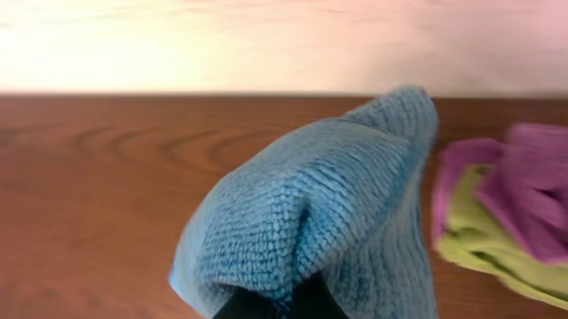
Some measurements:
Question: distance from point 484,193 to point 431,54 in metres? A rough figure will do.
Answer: 0.20 m.

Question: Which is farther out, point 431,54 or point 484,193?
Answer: Point 431,54.

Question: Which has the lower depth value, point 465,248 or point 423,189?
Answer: Point 465,248.

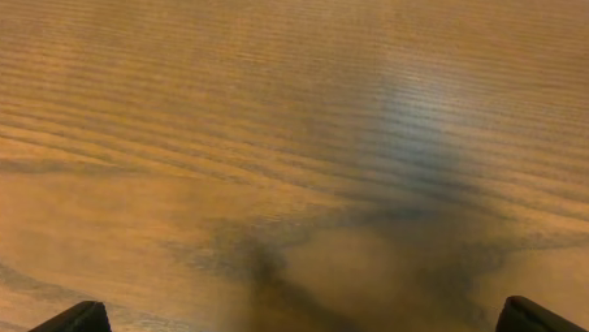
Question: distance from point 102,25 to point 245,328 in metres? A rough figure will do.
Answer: 0.20 m.

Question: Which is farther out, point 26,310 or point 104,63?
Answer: Point 104,63.

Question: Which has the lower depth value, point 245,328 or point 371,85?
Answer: Point 245,328.

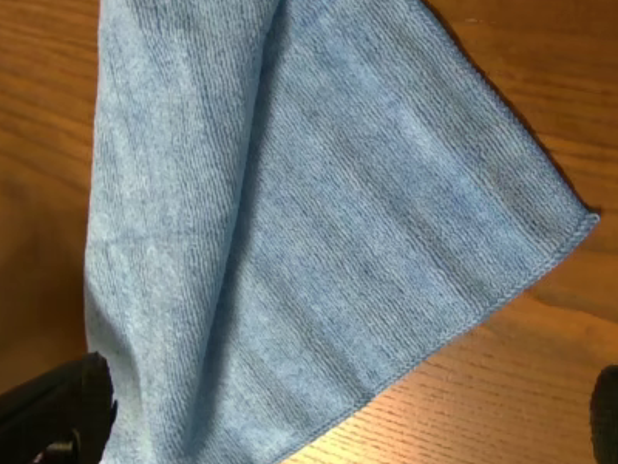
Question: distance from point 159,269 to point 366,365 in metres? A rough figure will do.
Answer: 0.11 m.

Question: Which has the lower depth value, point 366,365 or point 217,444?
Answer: Point 366,365.

